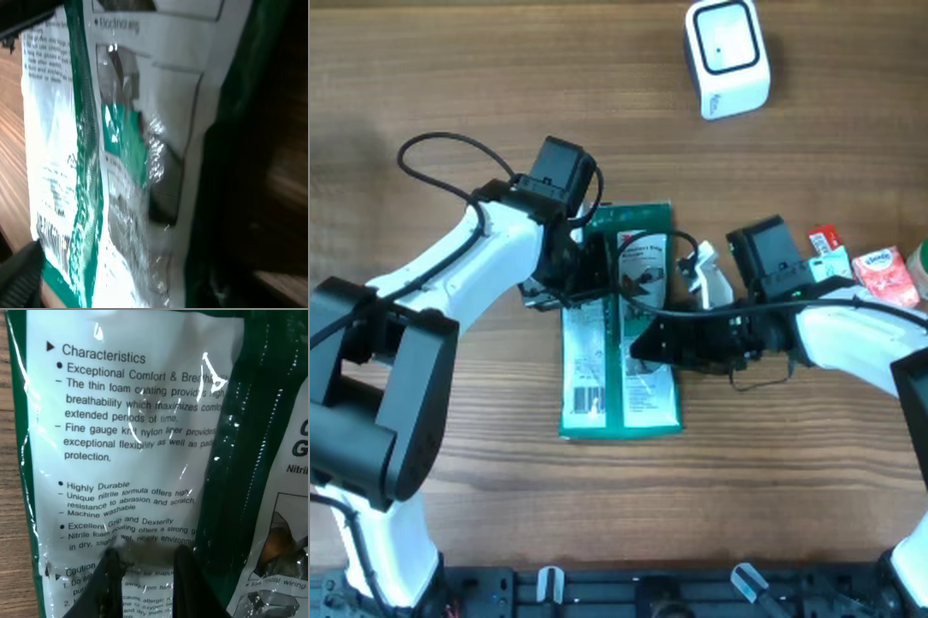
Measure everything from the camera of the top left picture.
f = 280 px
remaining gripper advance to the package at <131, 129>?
0.8 cm more.

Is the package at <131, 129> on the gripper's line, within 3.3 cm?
No

